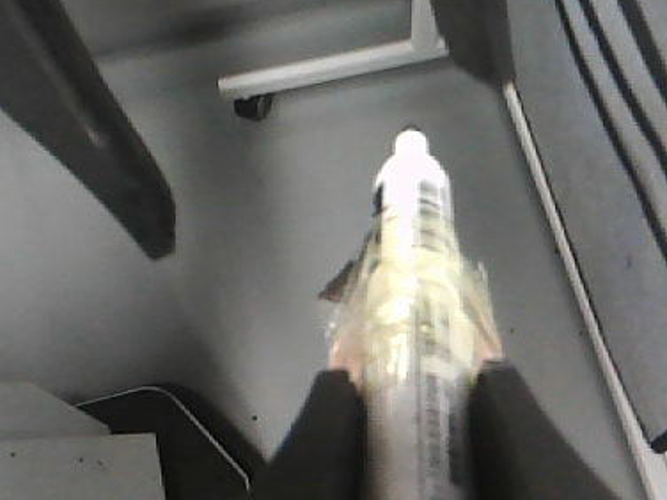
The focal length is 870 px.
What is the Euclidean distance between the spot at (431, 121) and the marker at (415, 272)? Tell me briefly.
The distance of the spot at (431, 121) from the marker at (415, 272) is about 113.5 cm.
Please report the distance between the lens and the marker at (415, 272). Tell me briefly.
In camera coordinates, the marker at (415, 272) has a depth of 12.8 cm.
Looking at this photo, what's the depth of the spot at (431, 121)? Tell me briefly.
From the lens, the spot at (431, 121) is about 124.0 cm away.
